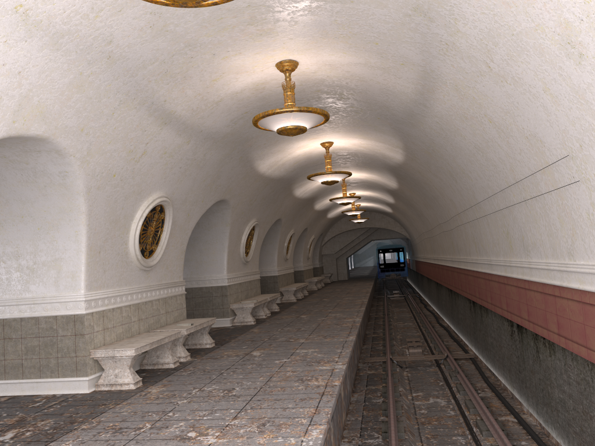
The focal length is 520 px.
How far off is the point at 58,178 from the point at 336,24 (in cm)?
362

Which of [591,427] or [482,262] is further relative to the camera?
[482,262]

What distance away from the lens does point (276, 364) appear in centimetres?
726

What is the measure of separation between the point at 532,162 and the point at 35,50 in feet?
15.9

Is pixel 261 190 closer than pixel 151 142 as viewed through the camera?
No

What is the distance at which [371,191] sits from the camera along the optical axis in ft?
66.0

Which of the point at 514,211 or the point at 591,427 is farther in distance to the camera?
the point at 514,211

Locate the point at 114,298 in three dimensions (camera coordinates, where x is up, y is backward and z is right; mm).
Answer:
(-1051, -7200, -2553)

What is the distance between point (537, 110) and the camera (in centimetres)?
457

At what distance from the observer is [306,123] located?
652cm

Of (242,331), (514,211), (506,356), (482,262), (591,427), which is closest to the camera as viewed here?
(591,427)

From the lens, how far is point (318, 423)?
4.54 meters

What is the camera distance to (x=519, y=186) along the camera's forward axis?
6160mm

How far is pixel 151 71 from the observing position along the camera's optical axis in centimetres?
569

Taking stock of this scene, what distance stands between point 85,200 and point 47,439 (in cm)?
277

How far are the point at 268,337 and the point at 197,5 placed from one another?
292 inches

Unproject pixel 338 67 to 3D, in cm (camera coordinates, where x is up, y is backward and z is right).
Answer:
(206, -683, 54)

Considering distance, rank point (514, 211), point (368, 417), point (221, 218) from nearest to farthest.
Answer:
point (514, 211), point (368, 417), point (221, 218)

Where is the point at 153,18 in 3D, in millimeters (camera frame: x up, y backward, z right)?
(1938, -4890, -1365)

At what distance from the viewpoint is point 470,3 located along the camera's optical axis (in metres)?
4.04

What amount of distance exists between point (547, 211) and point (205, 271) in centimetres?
863

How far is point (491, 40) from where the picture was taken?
4328 millimetres

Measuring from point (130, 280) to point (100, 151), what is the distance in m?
2.33
